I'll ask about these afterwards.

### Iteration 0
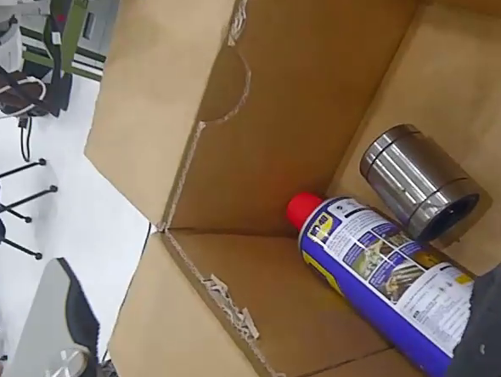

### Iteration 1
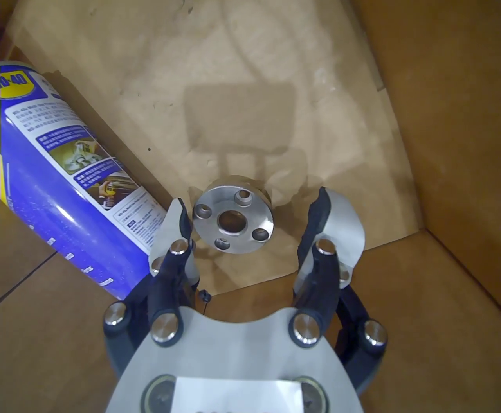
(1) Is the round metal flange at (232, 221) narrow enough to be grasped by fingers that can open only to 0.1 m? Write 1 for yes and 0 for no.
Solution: 1
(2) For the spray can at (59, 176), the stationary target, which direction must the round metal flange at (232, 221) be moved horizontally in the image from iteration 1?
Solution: left
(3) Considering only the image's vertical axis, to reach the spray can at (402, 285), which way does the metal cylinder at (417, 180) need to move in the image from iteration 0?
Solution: down
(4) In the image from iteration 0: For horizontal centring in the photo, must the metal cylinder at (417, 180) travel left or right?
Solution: left
